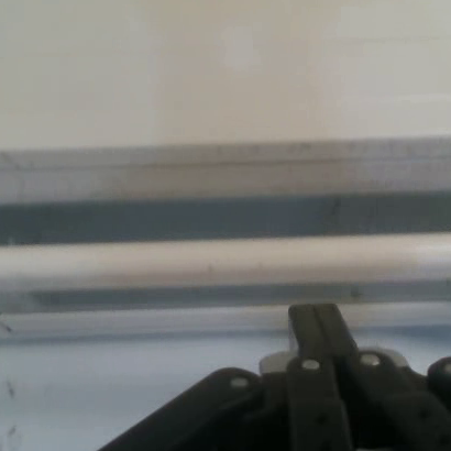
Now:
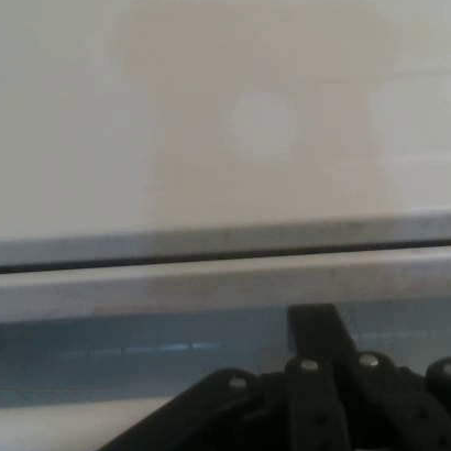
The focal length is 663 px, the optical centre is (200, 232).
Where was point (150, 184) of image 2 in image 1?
[169, 116]
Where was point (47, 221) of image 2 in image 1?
[100, 139]
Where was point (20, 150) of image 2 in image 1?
[80, 90]
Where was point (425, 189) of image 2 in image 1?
[353, 124]
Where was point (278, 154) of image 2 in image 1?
[257, 98]
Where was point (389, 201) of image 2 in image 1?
[329, 132]
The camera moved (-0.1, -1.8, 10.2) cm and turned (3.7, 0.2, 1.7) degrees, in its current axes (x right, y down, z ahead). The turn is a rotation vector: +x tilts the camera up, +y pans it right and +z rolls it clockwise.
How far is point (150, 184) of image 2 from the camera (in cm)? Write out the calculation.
In image 1: (169, 116)
Lens distortion: small
Corrected for the turn = (169, 116) rotated by (-3.7, -0.2, -1.7) degrees = (164, 161)
Shift in y = 161 - 184 = -23 px
Pixels from centre = 161 - 232 = -71 px
Depth = (focal length * move down - pixels from centre * move ahead) / shift = (663 * (-1.8) - (-71) * 10.2) / (-23) = (-1193.4 - (-724.2)) / (-23) = -469.2 / (-23) = 20.4 cm
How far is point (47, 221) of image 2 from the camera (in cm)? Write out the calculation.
In image 1: (100, 139)
Lens distortion: small
Corrected for the turn = (100, 139) rotated by (-3.7, -0.2, -1.7) degrees = (96, 185)
Shift in x = 96 - 47 = 49 px
Pixels from centre = 96 - 200 = -104 px
Depth = (focal length * move right - pixels from centre * move ahead) / shift = (663 * (-0.1) - (-104) * 10.2) / 49 = (-66.3 - (-1060.8)) / 49 = 994.5 / 49 = 20.3 cm
